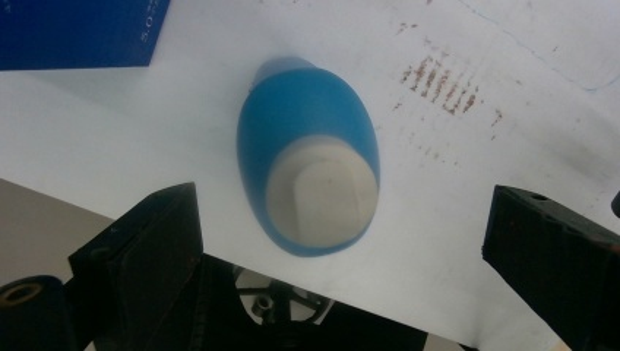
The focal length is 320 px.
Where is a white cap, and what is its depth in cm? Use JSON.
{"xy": [322, 185], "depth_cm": 7.9}
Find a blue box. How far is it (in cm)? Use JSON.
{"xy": [59, 32], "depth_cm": 12.7}
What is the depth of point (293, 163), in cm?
8.4
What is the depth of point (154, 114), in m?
0.26
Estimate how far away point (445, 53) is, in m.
0.27
